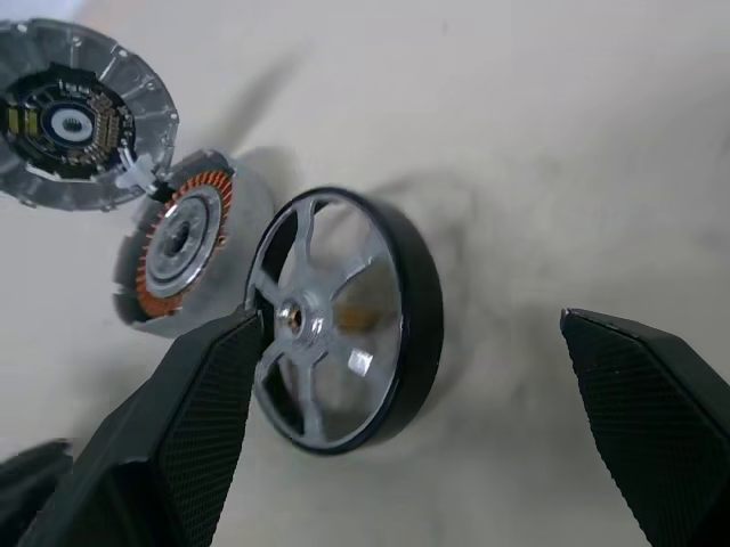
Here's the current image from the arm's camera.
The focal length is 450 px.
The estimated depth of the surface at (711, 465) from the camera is 6.0 cm.
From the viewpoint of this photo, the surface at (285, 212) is 14.9 cm away.
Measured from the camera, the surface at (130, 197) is 23.6 cm away.
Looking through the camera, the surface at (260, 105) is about 25.2 cm away.
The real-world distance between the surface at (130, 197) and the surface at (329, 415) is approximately 16.9 cm.
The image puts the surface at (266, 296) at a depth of 15.6 cm.
